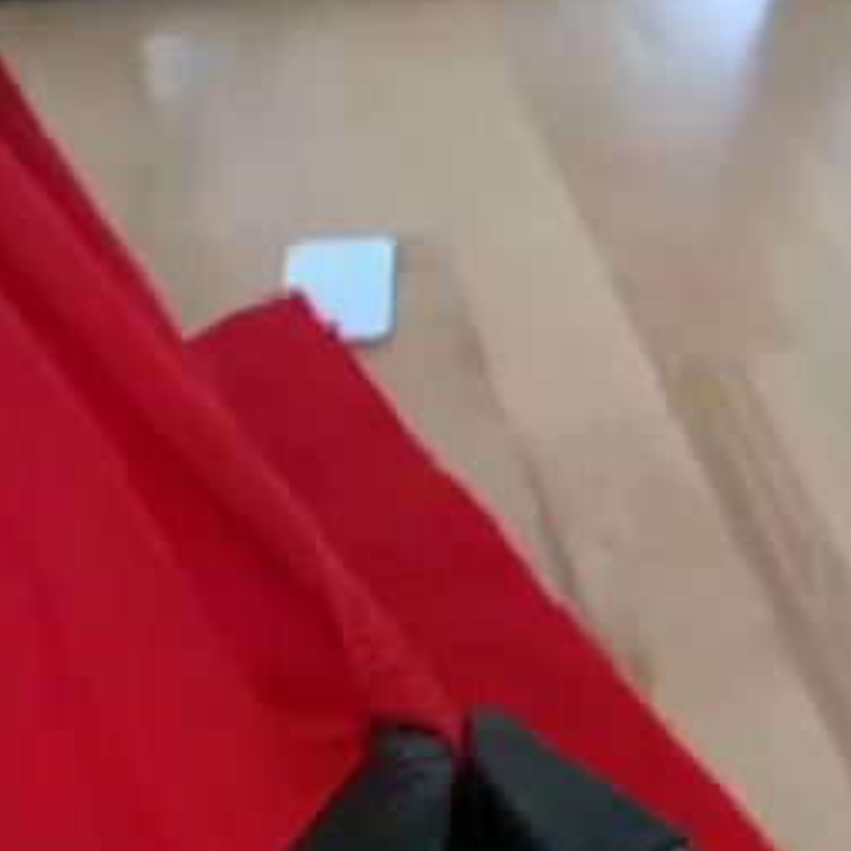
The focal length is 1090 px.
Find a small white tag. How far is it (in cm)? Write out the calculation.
Position in the image: (338, 267)
Endpoints: (287, 289), (391, 289)
Apparent size = 391 - 287 = 104 px
Real size: about 3.3 cm
Depth = focal length * real size / apparent size = 1090 * 3.3 / 104 = 34.6 cm
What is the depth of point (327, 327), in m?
0.327
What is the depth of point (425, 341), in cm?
33.0
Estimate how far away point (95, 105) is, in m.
0.418
